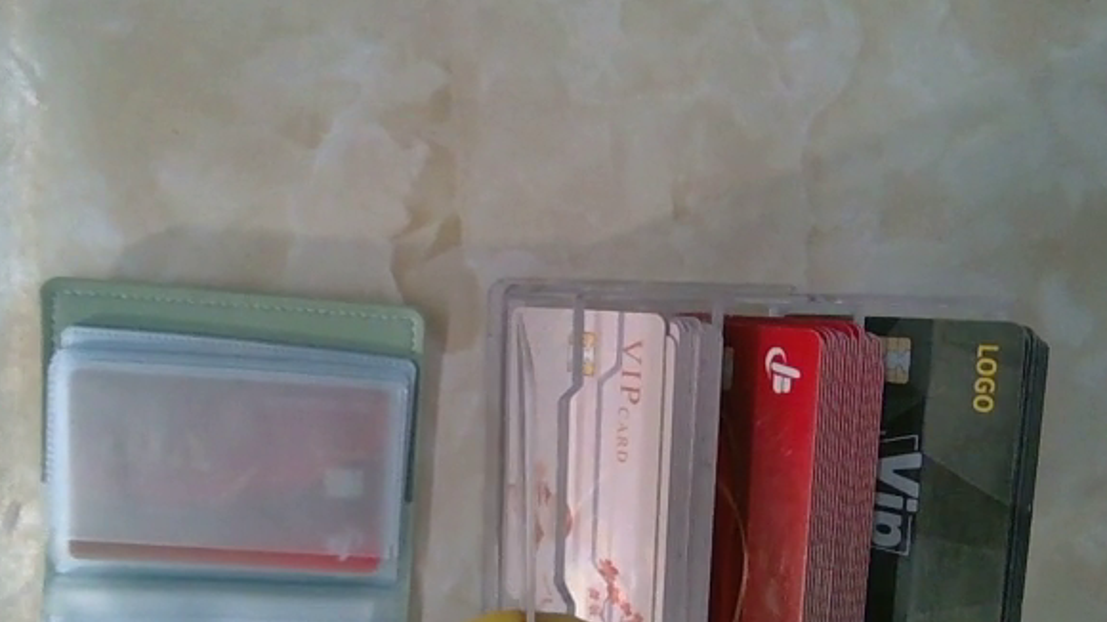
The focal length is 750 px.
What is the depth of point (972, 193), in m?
0.237
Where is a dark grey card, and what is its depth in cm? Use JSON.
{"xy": [951, 498], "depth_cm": 17.4}
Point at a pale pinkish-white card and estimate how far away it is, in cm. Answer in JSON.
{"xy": [607, 458], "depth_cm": 19.0}
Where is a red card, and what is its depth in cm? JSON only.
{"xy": [773, 479], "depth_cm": 17.7}
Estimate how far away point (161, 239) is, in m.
0.210
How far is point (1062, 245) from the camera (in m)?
0.243
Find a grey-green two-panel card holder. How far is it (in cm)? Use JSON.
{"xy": [226, 310], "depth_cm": 20.8}
